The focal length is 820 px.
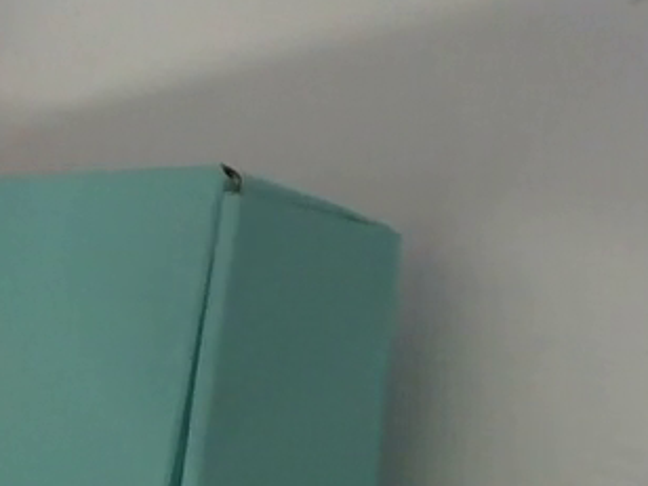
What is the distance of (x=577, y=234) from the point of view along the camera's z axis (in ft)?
0.544

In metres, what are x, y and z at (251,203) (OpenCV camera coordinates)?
(-0.011, -0.006, 0.125)

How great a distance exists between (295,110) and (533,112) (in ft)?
0.202

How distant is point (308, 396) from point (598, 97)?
8.4 cm

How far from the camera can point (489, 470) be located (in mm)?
169

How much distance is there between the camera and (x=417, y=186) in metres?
0.187

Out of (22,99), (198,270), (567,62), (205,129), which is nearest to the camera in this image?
(198,270)

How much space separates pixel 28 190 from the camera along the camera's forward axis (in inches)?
6.93

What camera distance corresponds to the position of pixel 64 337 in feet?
0.496

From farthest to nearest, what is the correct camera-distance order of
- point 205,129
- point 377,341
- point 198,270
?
1. point 205,129
2. point 377,341
3. point 198,270

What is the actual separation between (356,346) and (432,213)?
5.1cm

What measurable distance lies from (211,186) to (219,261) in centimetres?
1.2

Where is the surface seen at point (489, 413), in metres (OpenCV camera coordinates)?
(0.033, 0.034, 0.170)

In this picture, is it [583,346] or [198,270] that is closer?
[198,270]

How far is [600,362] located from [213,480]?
3.13 inches

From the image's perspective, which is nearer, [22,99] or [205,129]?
[205,129]

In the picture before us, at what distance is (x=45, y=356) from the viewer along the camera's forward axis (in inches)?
6.13

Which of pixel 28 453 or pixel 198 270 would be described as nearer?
pixel 198 270

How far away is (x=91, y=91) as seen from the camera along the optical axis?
0.256 metres

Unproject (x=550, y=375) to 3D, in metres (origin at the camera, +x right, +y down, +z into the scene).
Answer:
(0.044, 0.026, 0.165)

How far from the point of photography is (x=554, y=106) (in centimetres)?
17.2

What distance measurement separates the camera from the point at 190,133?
0.751ft

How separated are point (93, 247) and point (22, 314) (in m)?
0.031
